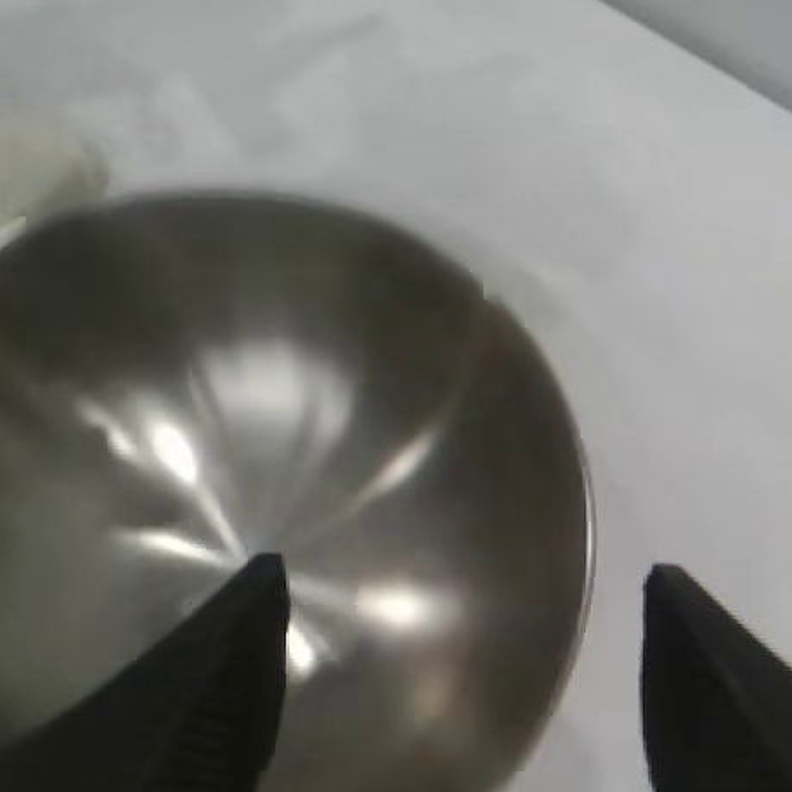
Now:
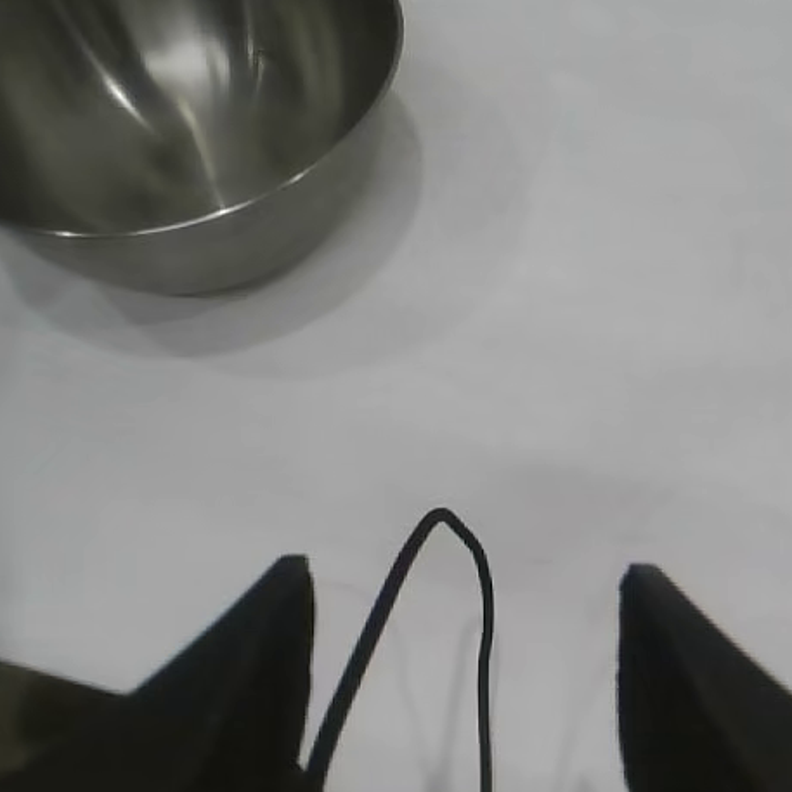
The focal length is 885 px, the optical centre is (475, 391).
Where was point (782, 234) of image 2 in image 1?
out of view
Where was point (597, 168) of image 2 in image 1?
out of view
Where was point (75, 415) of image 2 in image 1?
out of view
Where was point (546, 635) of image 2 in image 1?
out of view
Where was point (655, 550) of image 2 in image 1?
out of view
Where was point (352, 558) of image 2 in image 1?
out of view
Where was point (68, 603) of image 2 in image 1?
out of view
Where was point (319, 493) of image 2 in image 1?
out of view
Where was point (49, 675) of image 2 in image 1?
out of view
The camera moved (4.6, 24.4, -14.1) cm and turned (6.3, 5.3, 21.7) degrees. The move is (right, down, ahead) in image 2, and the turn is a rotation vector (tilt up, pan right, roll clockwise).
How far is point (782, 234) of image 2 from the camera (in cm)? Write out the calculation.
Match in image 1: out of view, so can't triangulate
Depth by eye ≈ 39.6 cm
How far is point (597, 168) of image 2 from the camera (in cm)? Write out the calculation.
Match in image 1: out of view, so can't triangulate
Depth by eye ≈ 42.1 cm
